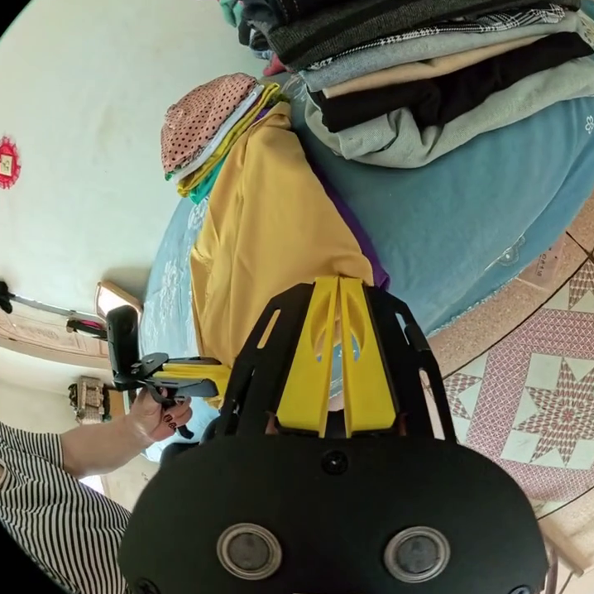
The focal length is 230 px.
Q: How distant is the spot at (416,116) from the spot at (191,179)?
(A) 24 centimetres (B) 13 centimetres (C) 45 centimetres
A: (C)
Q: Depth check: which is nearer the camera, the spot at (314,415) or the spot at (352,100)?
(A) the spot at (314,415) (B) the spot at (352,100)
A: (A)
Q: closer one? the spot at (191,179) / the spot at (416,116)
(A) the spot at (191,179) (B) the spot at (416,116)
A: (B)
